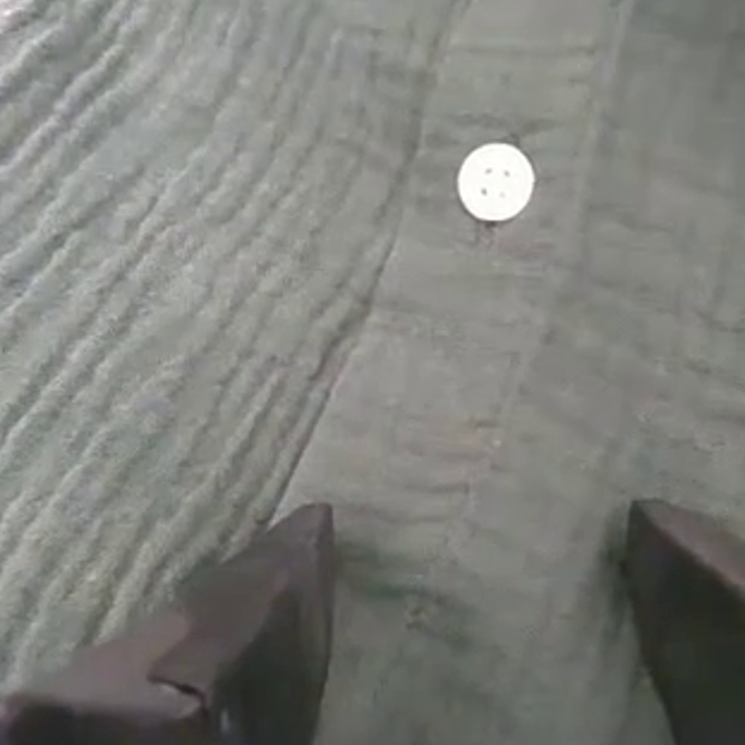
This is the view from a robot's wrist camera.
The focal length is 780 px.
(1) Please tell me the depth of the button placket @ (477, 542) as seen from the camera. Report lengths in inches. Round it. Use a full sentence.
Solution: Measured from the camera, the button placket @ (477, 542) is 4 in away.
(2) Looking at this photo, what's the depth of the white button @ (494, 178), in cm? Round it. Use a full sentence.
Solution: The distance from the camera to the white button @ (494, 178) is 12 cm.
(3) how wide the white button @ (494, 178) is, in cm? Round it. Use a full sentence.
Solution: To grasp the white button @ (494, 178), the gripper must open about 1 cm.
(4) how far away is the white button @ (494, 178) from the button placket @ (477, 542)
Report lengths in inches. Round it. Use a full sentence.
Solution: From the button placket @ (477, 542) to the white button @ (494, 178) it is 2 in.
